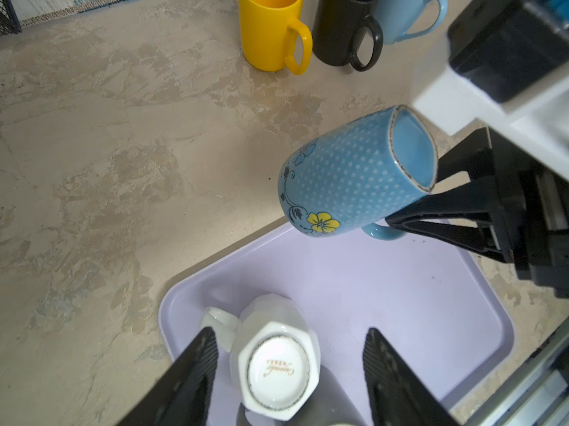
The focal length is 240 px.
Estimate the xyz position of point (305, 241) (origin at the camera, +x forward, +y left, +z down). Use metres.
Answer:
(0.306, -0.027, 0.034)

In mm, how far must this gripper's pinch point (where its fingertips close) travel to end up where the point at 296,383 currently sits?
99

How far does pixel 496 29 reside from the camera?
0.073 m

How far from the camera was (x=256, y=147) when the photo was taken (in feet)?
1.087

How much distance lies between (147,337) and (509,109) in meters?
0.342

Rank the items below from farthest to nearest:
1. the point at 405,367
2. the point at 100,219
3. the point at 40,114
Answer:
the point at 40,114, the point at 100,219, the point at 405,367

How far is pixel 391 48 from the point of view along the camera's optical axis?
0.396m

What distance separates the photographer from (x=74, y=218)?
0.957ft

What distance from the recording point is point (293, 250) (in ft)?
0.992

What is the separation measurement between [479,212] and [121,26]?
488 mm

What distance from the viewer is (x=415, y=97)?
103 millimetres

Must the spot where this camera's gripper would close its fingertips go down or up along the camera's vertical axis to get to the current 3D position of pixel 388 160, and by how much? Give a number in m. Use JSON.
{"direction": "up", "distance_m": 0.074}

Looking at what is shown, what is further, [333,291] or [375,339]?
[333,291]

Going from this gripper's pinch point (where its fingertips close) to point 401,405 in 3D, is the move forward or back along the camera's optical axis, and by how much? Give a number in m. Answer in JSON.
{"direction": "back", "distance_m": 0.033}

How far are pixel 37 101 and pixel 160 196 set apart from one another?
20.3 centimetres

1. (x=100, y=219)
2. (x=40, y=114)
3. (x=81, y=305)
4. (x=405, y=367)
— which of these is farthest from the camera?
(x=40, y=114)

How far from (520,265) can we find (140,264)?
1.116 ft

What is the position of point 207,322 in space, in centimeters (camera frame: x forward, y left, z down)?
(25.7, 8.0, 10.7)

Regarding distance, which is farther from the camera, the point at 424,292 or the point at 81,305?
the point at 424,292

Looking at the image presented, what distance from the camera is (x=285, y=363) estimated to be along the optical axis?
0.174 meters

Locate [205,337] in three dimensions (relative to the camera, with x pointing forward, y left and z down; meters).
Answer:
(0.087, 0.028, 0.041)

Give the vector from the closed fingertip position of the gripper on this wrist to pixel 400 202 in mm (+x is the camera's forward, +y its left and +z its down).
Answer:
(41, -64, -54)

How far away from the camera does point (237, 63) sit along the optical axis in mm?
358

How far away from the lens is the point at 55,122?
0.315 metres

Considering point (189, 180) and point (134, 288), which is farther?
point (189, 180)

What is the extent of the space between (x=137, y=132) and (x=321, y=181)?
0.941 feet

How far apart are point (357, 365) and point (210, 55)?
44.2cm
